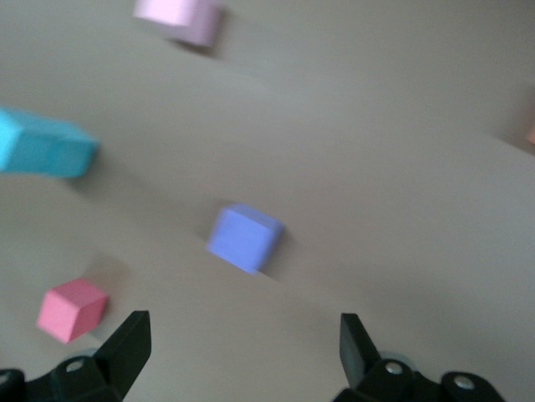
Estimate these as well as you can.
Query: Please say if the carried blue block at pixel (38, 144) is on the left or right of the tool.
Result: From what I can see, left.
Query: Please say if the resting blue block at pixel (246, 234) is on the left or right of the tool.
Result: From what I can see, left.
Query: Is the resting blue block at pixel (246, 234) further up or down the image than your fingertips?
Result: The resting blue block at pixel (246, 234) is further up in the image.
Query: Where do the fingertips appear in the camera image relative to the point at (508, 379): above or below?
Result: In the camera image, the fingertips are above the point at (508, 379).
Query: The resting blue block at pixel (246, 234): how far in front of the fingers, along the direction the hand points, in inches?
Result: That'd be 8.9 in.
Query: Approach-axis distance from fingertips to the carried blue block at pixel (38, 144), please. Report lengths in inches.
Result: I'd say 10.9 in.
